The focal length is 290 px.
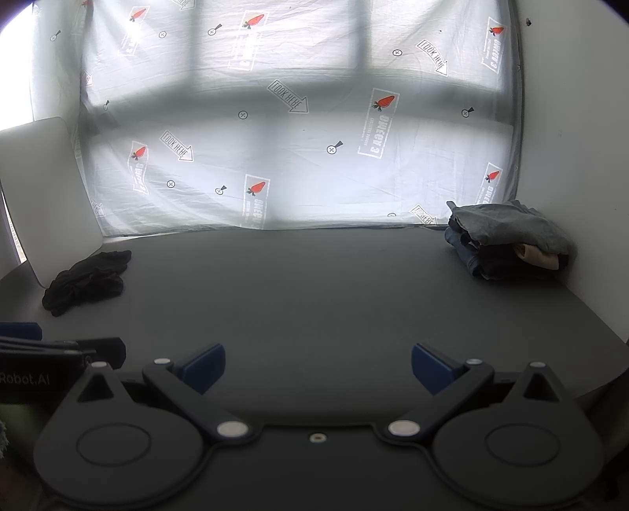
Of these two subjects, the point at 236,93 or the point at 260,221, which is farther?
the point at 260,221

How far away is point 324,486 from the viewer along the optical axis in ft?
0.14

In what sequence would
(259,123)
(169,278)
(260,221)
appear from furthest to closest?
(260,221), (259,123), (169,278)

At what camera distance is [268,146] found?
869 millimetres

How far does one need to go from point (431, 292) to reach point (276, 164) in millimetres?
609

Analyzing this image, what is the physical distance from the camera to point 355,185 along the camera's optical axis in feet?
3.10

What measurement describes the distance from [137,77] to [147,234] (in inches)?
24.50

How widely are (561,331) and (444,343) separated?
33.2 cm

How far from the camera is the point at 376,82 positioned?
77.1cm

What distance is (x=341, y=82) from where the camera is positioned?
2.548 ft

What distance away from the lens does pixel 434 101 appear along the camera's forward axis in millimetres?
797

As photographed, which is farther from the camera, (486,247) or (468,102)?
(468,102)

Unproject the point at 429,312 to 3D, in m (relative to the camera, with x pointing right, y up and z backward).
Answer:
(0.234, -0.092, -0.610)

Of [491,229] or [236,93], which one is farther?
[236,93]

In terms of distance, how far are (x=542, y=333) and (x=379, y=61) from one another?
2.907 ft

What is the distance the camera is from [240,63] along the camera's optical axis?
29.19 inches

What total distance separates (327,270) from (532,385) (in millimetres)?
703

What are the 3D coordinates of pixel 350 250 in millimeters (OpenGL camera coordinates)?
(83, 57, -878)

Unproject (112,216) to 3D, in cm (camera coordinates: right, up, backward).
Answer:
(-85.0, 21.8, -96.0)

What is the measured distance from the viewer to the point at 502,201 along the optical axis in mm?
991

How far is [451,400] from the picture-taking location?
0.07 meters

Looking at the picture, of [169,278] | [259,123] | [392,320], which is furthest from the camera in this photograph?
[259,123]

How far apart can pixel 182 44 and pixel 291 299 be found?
36.14 inches
